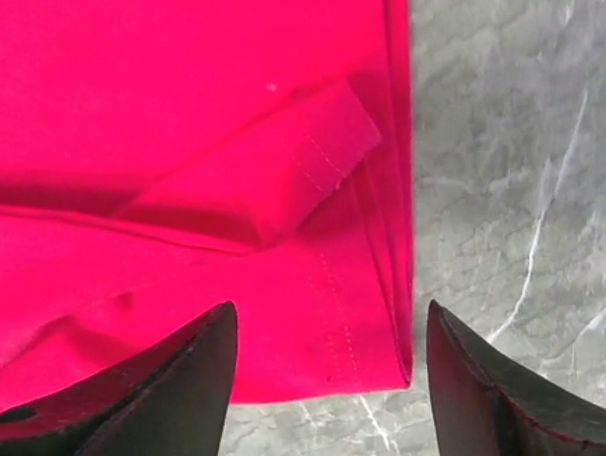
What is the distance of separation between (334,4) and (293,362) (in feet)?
0.388

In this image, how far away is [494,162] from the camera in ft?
0.543

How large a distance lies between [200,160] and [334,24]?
5.5cm

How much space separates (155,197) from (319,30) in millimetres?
70

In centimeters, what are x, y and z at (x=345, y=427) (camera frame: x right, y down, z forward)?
(1.7, 7.9, 21.5)

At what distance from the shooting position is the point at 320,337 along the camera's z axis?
0.192m

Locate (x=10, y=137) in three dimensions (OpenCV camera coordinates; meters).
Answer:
(-0.085, -0.026, 0.168)

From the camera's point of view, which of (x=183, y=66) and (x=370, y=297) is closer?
(x=183, y=66)

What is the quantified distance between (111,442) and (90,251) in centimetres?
11.4

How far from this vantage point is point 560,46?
150 mm

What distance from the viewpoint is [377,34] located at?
15.0cm

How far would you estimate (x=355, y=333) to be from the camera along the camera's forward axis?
7.52 inches

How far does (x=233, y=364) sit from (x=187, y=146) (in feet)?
0.214

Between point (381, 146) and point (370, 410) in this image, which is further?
point (370, 410)

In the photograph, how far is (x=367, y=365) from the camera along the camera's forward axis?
19.6 centimetres

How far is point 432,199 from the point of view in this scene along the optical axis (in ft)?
0.564

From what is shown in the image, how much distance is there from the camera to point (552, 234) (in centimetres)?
17.4

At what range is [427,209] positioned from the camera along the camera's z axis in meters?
0.173

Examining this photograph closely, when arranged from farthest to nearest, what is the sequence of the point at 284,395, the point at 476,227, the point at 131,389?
the point at 284,395
the point at 476,227
the point at 131,389

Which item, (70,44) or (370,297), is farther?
(370,297)

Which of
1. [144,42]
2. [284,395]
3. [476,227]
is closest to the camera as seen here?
[144,42]

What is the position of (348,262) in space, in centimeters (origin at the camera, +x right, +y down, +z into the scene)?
(1.5, 1.1, 18.0)

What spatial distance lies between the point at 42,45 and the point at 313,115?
2.99 inches
